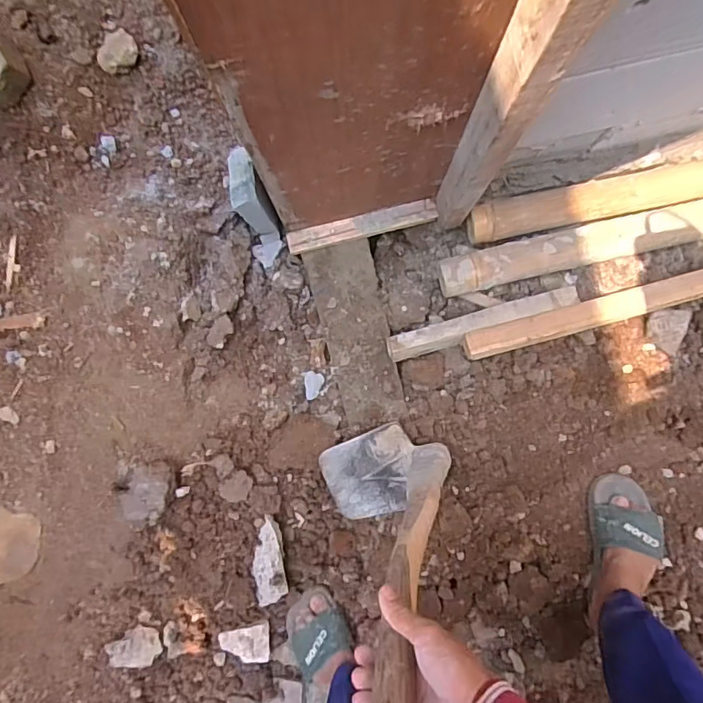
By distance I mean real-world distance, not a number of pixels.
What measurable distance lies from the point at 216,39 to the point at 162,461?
696 millimetres

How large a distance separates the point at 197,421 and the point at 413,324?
447 mm

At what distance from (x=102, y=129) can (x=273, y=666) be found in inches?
39.80

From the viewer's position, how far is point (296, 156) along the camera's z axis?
0.657 m

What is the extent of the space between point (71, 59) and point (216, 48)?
21.75 inches

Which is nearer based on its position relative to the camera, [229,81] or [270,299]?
[229,81]

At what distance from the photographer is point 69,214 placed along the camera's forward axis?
0.853 meters

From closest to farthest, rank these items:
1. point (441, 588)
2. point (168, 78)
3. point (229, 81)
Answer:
1. point (229, 81)
2. point (168, 78)
3. point (441, 588)

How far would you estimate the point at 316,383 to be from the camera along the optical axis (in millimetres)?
1000

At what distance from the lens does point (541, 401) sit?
1.000m

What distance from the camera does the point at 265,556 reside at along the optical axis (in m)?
0.922

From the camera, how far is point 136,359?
0.878m

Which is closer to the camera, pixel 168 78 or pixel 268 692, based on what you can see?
pixel 168 78

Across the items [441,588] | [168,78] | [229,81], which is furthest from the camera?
[441,588]

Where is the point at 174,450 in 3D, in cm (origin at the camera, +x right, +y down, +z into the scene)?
(-31.8, 17.7, 92.6)

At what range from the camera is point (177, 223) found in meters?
0.872

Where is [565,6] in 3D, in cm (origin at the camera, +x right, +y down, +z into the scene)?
(14.6, -23.6, 35.3)

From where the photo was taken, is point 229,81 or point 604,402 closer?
point 229,81

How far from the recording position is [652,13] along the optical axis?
54.7 cm

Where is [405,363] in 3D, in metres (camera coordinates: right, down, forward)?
(0.104, 0.024, 0.991)

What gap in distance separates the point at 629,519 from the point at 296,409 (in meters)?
0.639

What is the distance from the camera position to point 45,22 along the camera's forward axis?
2.639ft

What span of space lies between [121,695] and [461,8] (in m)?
1.215
